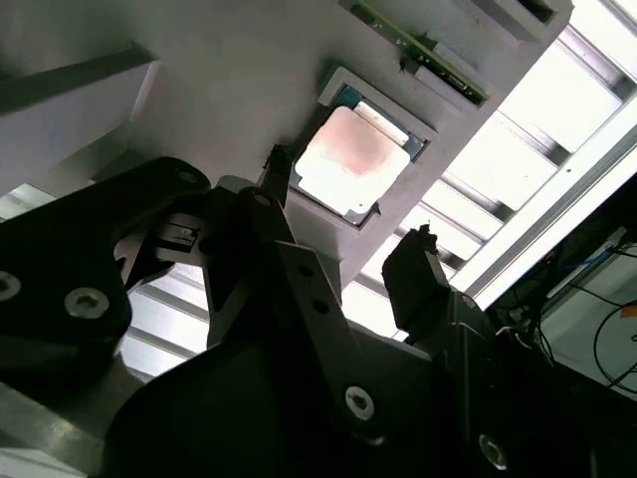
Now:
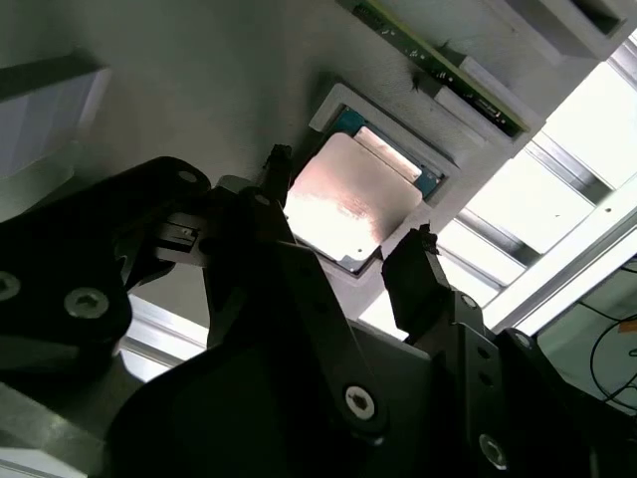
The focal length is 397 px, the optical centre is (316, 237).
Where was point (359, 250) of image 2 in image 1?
[360, 205]
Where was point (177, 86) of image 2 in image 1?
[212, 73]
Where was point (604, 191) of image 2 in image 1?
[565, 155]
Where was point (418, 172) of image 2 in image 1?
[406, 138]
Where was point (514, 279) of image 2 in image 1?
[493, 233]
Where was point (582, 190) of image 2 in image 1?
[547, 155]
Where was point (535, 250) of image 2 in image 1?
[511, 207]
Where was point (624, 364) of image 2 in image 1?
[627, 349]
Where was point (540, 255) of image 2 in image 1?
[515, 211]
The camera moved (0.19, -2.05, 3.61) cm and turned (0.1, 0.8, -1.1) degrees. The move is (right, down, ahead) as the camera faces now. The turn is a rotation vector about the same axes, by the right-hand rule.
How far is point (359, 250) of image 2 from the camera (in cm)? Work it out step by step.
Match in image 1: (360, 205)
Lens distortion: small
Without the rotation = (360, 205) rotated by (-0.1, -0.8, 1.1) degrees = (355, 207)
Parallax in y = 207 − 250 = -43 px
Pixels from centre = 207 − 237 = -30 px
Depth = (focal length × move down − pixels from centre × move ahead) ÷ parallax = (397 × (-2.05) − (-30) × 3.61) ÷ (-43) = (-813.85 − (-108.3)) ÷ (-43) = -705.55 ÷ (-43) = 16.4 cm
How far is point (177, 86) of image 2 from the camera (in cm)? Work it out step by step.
Match in image 1: (212, 73)
Lens distortion: small
Without the rotation = (212, 73) rotated by (-0.1, -0.8, 1.1) degrees = (209, 71)
Parallax in x = 209 − 177 = 32 px
Pixels from centre = 209 − 316 = -107 px
Depth = (focal length × move right − pixels from centre × move ahead) ÷ parallax = (397 × 0.19 − (-107) × 3.61) ÷ 32 = (75.43 − (-386.27)) ÷ 32 = 461.7 ÷ 32 = 14.4 cm
